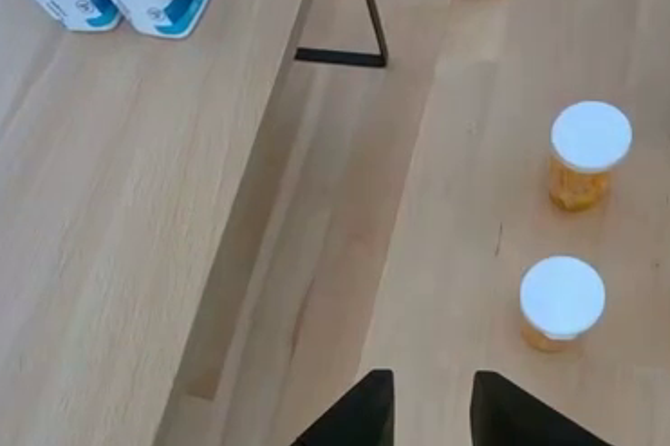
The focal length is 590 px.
Is the width of the white cap at (562, 286) shorter than 0.018 m? Return JSON. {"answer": false}
To place the white cap at (562, 286) at the horizontal centre of the image, should we move it left or right? Return JSON. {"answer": "left"}
